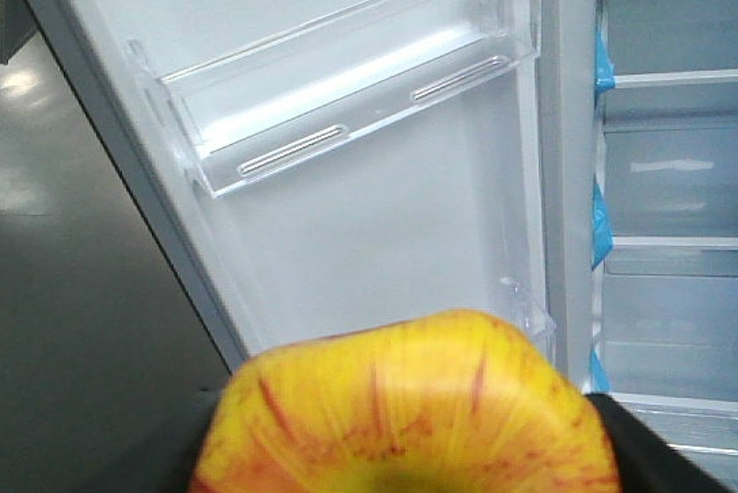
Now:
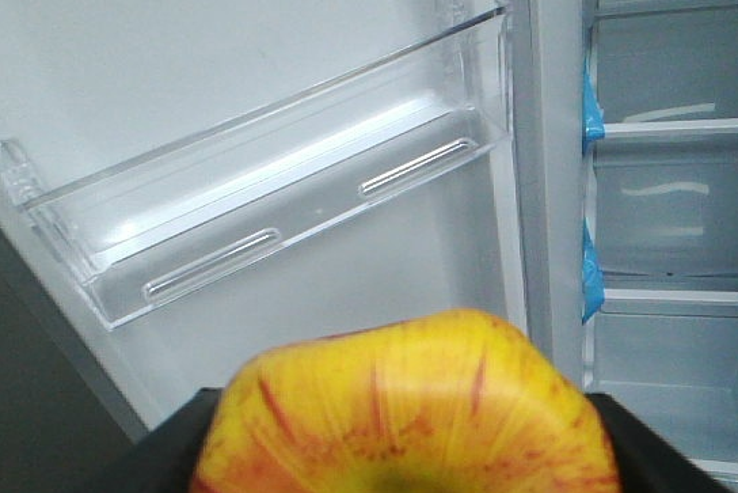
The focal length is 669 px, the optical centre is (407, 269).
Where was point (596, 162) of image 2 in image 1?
[605, 127]
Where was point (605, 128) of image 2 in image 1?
[615, 79]
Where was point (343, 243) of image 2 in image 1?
[390, 157]
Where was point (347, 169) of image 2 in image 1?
[400, 81]
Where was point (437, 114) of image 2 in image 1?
[473, 40]
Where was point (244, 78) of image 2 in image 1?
out of view
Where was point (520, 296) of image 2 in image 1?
[540, 216]
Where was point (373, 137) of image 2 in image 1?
[420, 57]
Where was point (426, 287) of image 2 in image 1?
[458, 205]
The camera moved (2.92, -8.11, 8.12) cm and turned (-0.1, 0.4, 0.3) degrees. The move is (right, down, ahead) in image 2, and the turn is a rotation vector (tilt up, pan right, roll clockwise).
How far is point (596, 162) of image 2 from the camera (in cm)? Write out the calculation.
Same point in image 1: (605, 127)
Lens distortion: small
Without the rotation = (605, 127) rotated by (0.1, -0.4, -0.3) degrees = (599, 125)
Parallax in y = 125 - 162 = -37 px
Pixels from centre = 125 - 269 = -144 px
Depth = (focal length · move down - pixels from centre · move ahead) / parallax = (669 · (-8.11) - (-144) · 8.12) / (-37) = (-5425.59 - (-1169.28)) / (-37) = -4256.31 / (-37) = 115.0 cm
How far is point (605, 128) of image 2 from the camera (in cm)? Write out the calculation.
Same point in image 1: (615, 79)
Lens distortion: small
Without the rotation = (615, 79) rotated by (0.1, -0.4, -0.3) degrees = (609, 77)
Parallax in y = 77 - 128 = -51 px
Pixels from centre = 77 - 269 = -192 px
Depth = (focal length · move down - pixels from centre · move ahead) / parallax = (669 · (-8.11) - (-192) · 8.12) / (-51) = (-5425.59 - (-1559.04)) / (-51) = -3866.55 / (-51) = 75.8 cm
